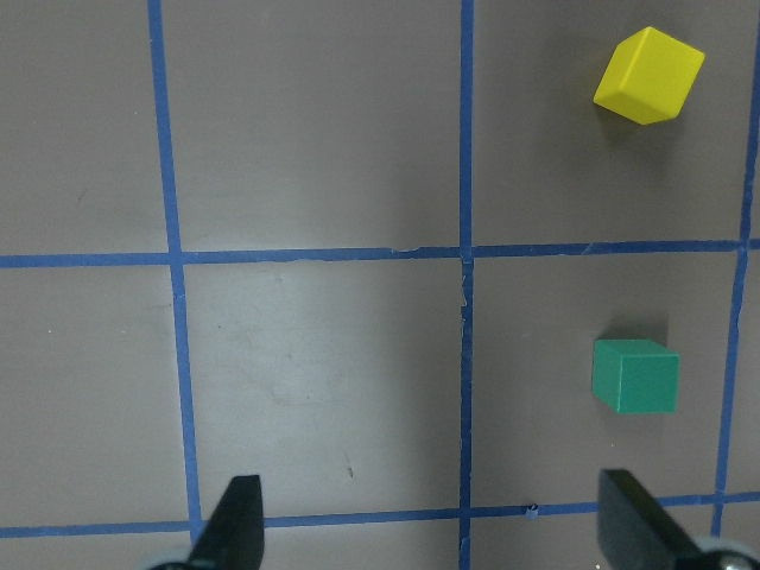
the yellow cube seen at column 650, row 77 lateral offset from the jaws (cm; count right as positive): 18.2
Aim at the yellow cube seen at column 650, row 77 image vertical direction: up
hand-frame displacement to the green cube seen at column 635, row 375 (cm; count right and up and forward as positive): [18.9, -4.3, 27.3]
